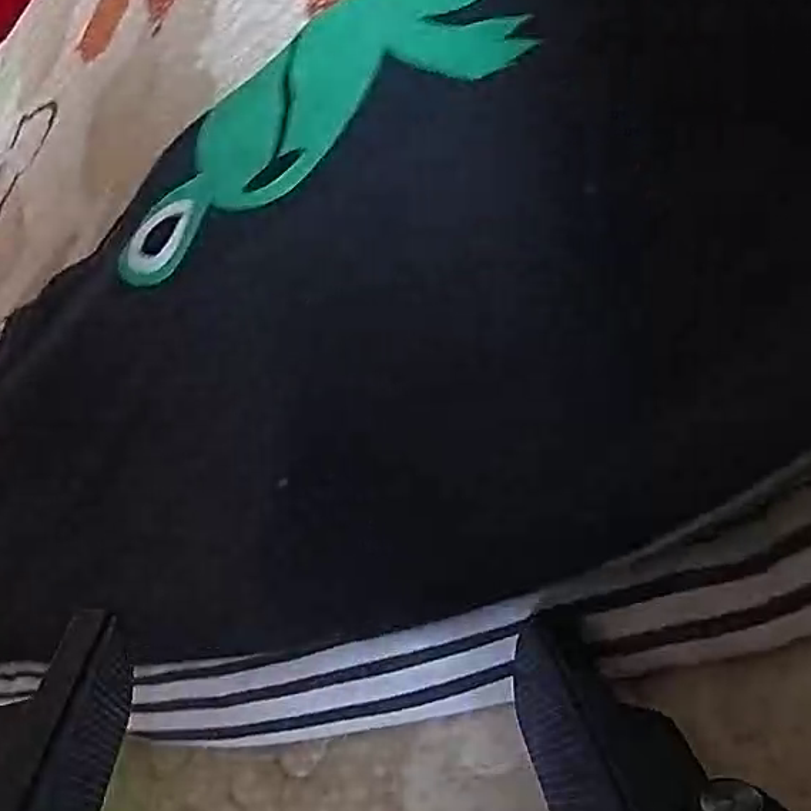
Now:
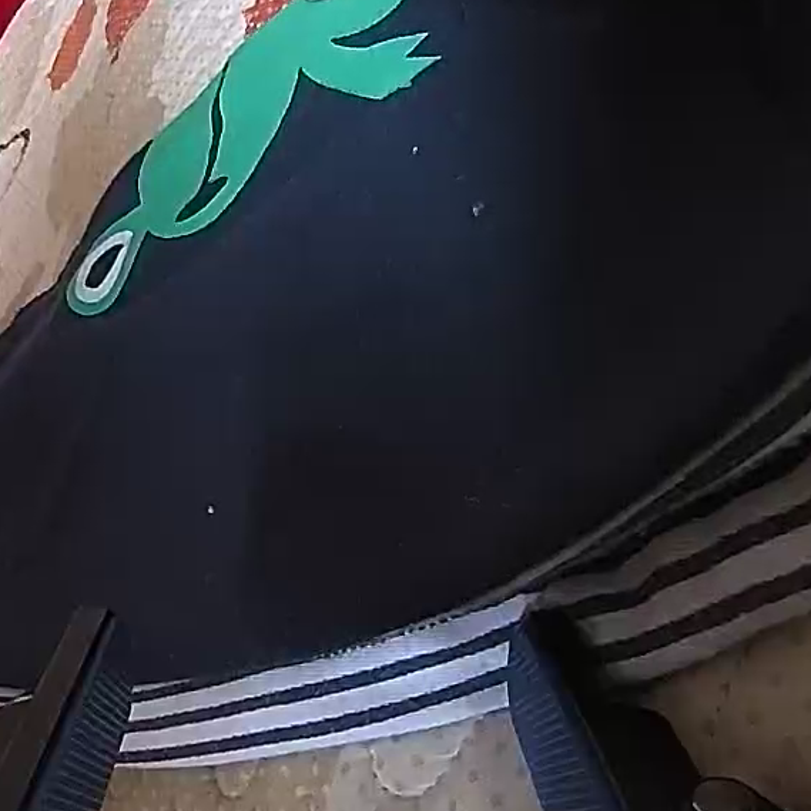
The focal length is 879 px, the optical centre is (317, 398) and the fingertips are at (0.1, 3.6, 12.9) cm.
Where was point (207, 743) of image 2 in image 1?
[271, 721]
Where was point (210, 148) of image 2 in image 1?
[280, 121]
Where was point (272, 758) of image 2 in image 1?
[347, 736]
